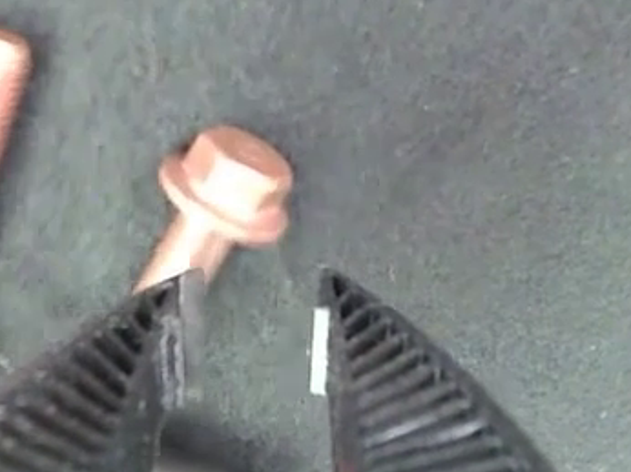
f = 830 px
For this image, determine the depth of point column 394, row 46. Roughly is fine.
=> 13 cm or so.
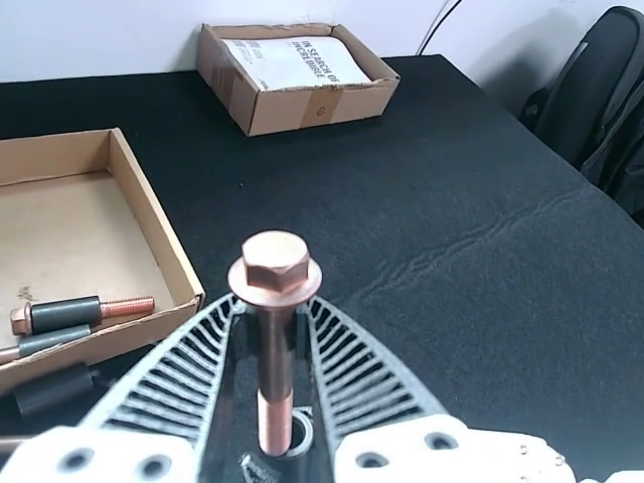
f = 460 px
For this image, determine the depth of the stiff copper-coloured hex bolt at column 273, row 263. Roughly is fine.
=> 11 cm or so.
